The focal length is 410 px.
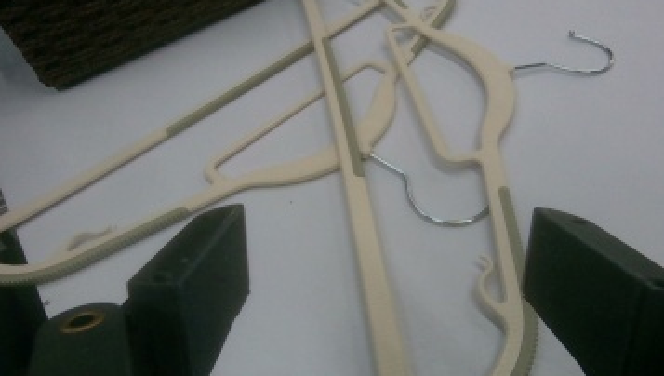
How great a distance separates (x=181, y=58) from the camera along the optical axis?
356 millimetres

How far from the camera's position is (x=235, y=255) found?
0.299 feet

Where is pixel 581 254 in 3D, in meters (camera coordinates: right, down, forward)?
(0.049, 0.013, 0.077)

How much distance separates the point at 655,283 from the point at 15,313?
0.873 feet

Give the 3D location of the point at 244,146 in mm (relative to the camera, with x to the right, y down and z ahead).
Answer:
(-57, -27, 270)

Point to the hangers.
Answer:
(352, 166)

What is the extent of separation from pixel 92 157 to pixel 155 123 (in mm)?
47

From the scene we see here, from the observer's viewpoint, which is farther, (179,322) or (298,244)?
(298,244)

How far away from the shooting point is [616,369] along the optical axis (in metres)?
0.068

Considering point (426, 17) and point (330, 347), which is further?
point (426, 17)

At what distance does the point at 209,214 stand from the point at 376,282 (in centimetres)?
11.4

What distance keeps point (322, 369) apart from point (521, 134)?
0.179m

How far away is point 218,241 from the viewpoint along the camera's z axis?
0.272 feet

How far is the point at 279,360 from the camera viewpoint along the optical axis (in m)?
0.176

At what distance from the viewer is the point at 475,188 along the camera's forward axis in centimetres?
22.3

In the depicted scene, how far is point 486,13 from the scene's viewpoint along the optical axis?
34.1cm

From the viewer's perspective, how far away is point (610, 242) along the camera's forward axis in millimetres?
77

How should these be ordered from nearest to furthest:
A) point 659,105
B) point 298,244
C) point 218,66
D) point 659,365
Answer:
point 659,365 < point 298,244 < point 659,105 < point 218,66
